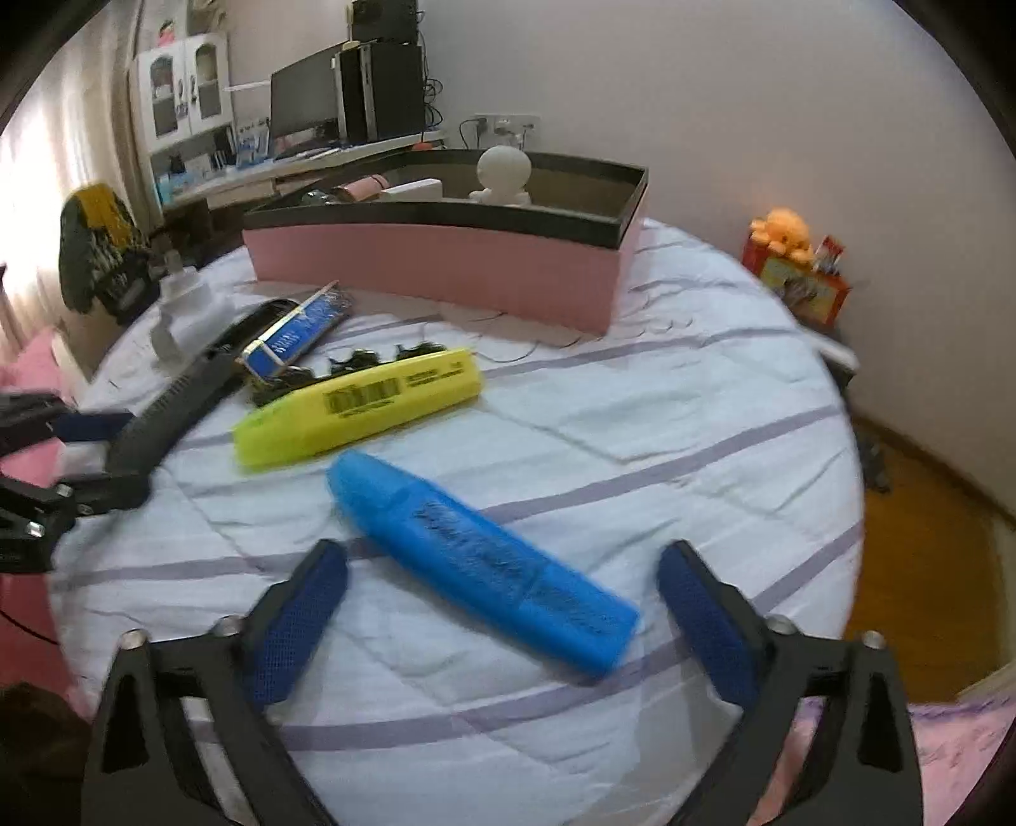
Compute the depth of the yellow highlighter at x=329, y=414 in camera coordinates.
Depth: 13.7 centimetres.

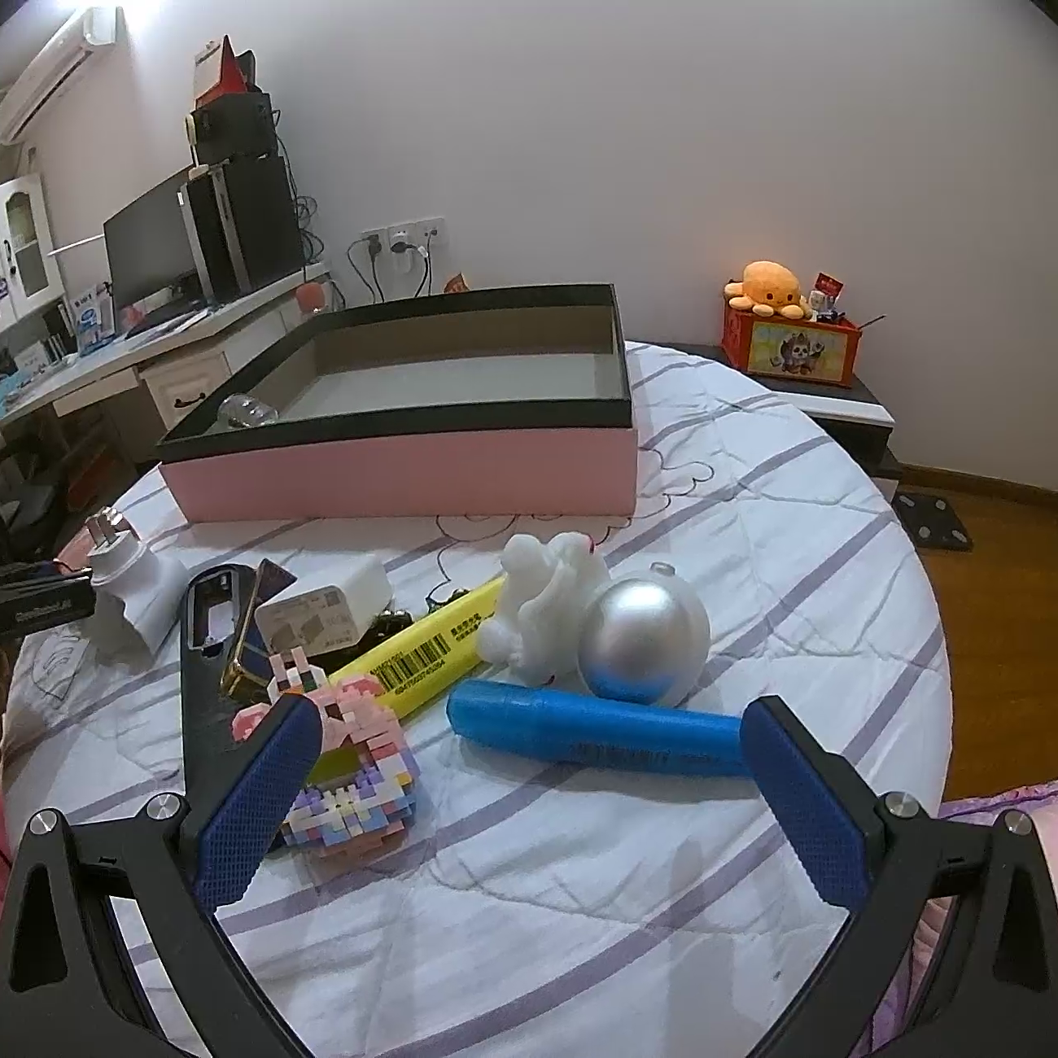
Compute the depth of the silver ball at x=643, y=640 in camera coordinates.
Depth: 14.2 centimetres.

